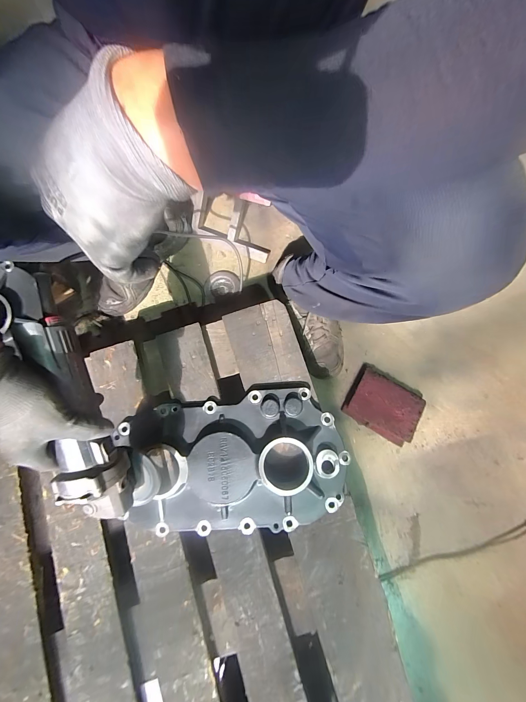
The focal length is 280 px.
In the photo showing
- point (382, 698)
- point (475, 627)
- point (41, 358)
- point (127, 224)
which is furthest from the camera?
point (475, 627)

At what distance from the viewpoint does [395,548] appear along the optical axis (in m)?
0.588

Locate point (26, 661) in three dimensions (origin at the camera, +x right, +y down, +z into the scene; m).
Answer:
(-0.372, 0.489, 0.445)

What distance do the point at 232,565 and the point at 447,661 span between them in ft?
1.633

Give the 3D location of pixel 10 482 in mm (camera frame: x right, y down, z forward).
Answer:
(-444, 231, 497)

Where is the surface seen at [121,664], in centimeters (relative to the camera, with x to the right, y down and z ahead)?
(-22.2, 48.9, 44.1)

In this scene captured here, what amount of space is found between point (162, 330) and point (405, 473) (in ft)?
2.123

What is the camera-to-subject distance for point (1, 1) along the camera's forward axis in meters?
0.965

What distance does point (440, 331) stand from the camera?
0.679 metres

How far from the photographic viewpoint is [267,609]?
45.2 centimetres

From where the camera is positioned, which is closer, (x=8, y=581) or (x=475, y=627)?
(x=8, y=581)

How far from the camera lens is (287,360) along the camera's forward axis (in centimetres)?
52.9

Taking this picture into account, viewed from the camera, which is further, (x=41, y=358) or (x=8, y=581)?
(x=8, y=581)

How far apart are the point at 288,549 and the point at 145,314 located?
586 mm

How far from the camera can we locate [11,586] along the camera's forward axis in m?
0.463

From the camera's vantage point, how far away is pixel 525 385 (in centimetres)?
65.4

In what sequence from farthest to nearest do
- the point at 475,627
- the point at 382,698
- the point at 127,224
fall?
1. the point at 475,627
2. the point at 382,698
3. the point at 127,224

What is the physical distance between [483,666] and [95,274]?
1.200 m

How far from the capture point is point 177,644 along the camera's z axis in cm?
44.6

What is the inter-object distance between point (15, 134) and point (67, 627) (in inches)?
27.28

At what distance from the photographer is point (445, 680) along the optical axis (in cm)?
55.0

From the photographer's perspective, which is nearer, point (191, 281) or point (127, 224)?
point (127, 224)

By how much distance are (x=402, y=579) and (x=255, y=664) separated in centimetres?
32.5
